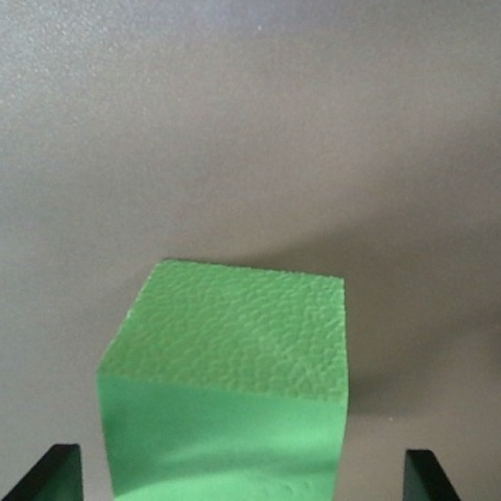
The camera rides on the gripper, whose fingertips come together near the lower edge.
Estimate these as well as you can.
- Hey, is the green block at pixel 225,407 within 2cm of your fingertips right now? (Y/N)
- N
